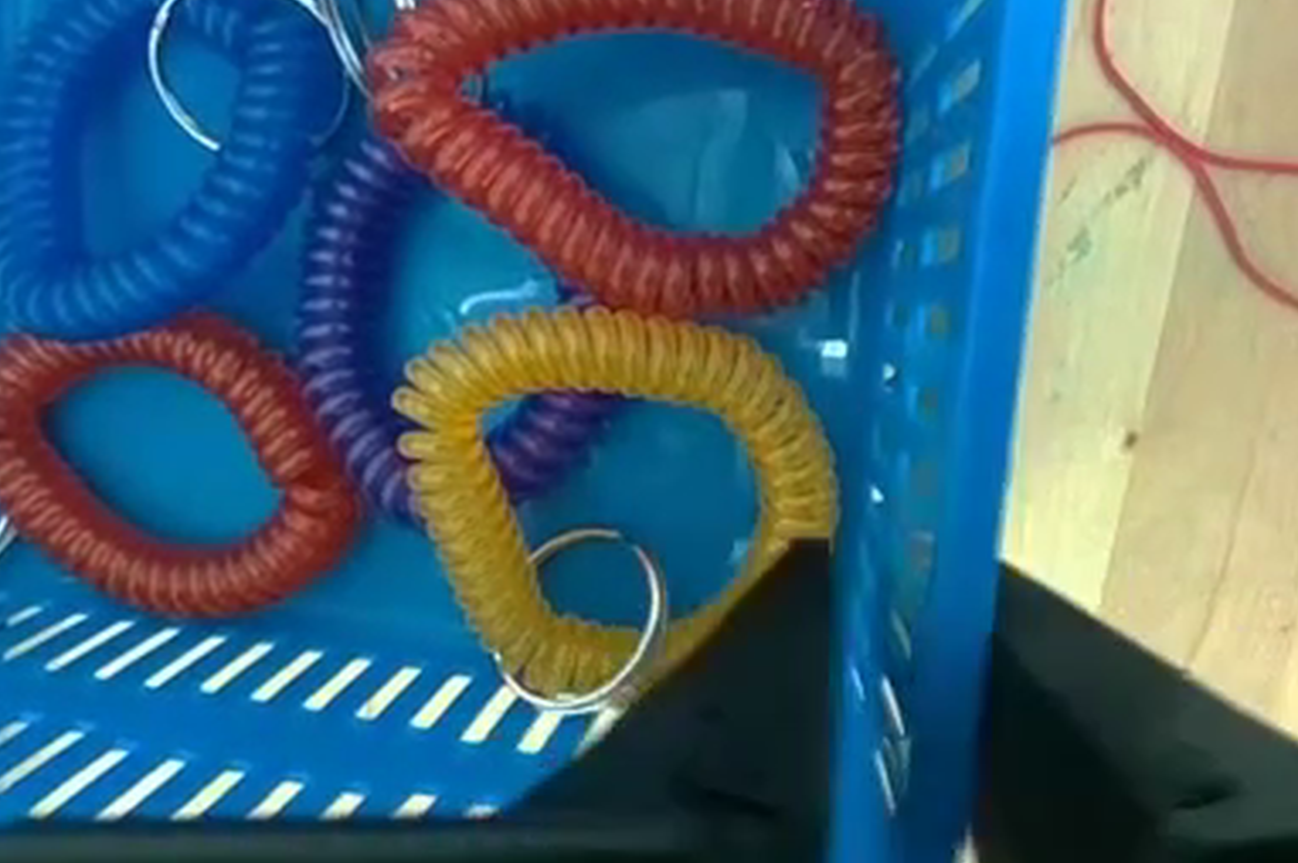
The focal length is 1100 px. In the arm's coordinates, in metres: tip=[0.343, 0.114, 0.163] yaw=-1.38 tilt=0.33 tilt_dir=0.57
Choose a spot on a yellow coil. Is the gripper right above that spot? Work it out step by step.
Yellow coil: at (606, 456)
Spot straight below the gripper: (909, 431)
Offset right in the picture ~ -0.054 m
Offset up in the picture ~ 0.002 m
Picture right, in the arm's axes = (cos(yaw), sin(yaw)) = (cos(-1.38), sin(-1.38)) = (0.190, -0.982)
Picture up, in the arm's axes = (-sin(yaw), cos(yaw)) = (0.982, 0.190)
Move = offset right * picture right + offset up * picture up = -0.054 * (0.190, -0.982) + 0.002 * (0.982, 0.190) = (-0.008, 0.053) m
Target = tip + move = (0.343, 0.114) + (-0.008, 0.053) = (0.335, 0.167) m
Length of the move = sqrt((-0.008)**2 + 0.053**2) = 0.054 m
Lined up (within 0.02 m)? 0.054 >= 0.02, so no
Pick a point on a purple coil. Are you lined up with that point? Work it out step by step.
Purple coil: at (351, 273)
Spot straight below the gripper: (909, 431)
Offset right in the picture ~ -0.098 m
Offset up in the picture ~ 0.035 m
Picture right, in the arm's axes = (cos(yaw), sin(yaw)) = (cos(-1.38), sin(-1.38)) = (0.190, -0.982)
Picture up, in the arm's axes = (-sin(yaw), cos(yaw)) = (0.982, 0.190)
Move = offset right * picture right + offset up * picture up = -0.098 * (0.190, -0.982) + 0.035 * (0.982, 0.190) = (0.016, 0.103) m
Target = tip + move = (0.343, 0.114) + (0.016, 0.103) = (0.359, 0.217) m
Length of the move = sqrt(0.016**2 + 0.103**2) = 0.104 m
Lined up (within 0.02 m)? 0.104 >= 0.02, so no
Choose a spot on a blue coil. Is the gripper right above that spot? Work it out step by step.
Blue coil: at (76, 137)
Spot straight below the gripper: (909, 431)
Offset right in the picture ~ -0.157 m
Offset up in the picture ~ 0.062 m
Picture right, in the arm's axes = (cos(yaw), sin(yaw)) = (cos(-1.38), sin(-1.38)) = (0.190, -0.982)
Picture up, in the arm's axes = (-sin(yaw), cos(yaw)) = (0.982, 0.190)
Move = offset right * picture right + offset up * picture up = -0.157 * (0.190, -0.982) + 0.062 * (0.982, 0.190) = (0.031, 0.166) m
Target = tip + move = (0.343, 0.114) + (0.031, 0.166) = (0.374, 0.280) m
Length of the move = sqrt(0.031**2 + 0.166**2) = 0.169 m
Lined up (within 0.02 m)? 0.169 >= 0.02, so no
